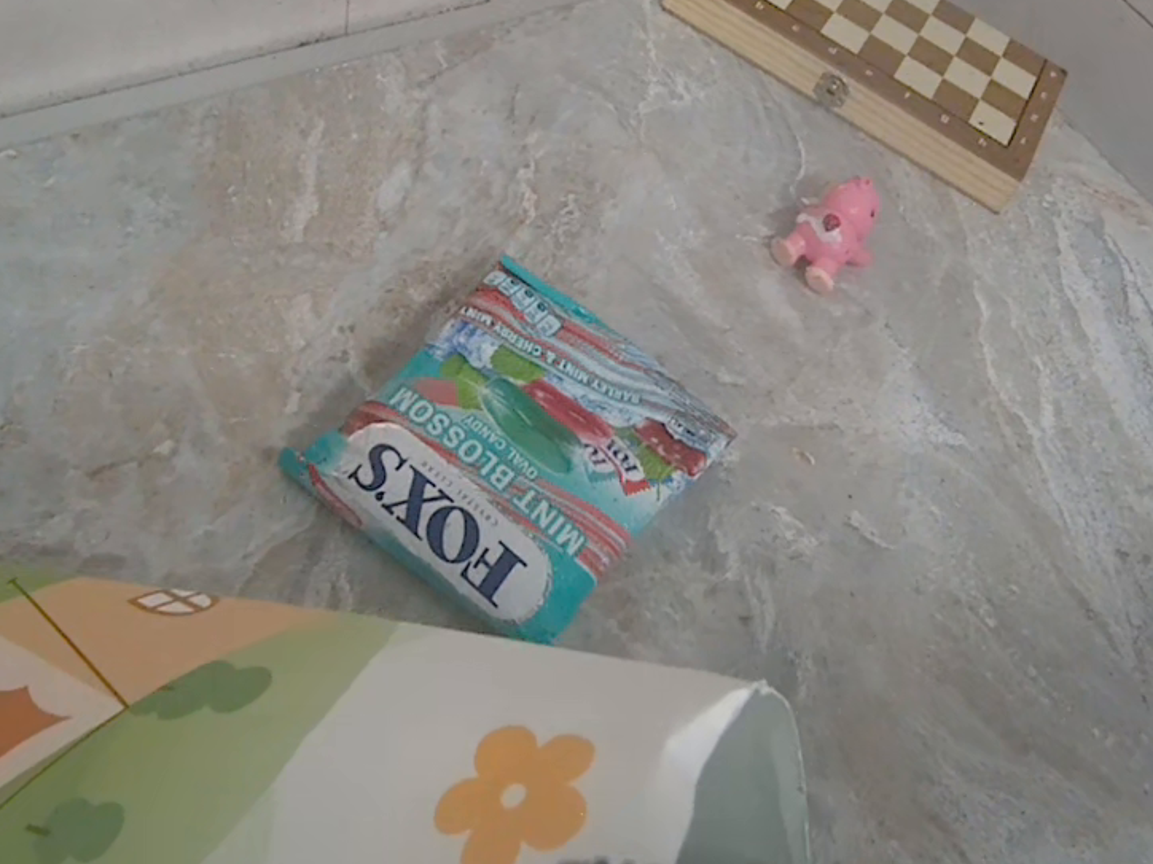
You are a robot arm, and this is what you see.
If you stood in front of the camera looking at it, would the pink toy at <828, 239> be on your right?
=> no
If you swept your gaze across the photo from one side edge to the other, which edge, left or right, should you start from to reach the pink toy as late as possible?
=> left
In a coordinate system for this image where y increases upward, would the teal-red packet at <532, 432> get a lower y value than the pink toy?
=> yes
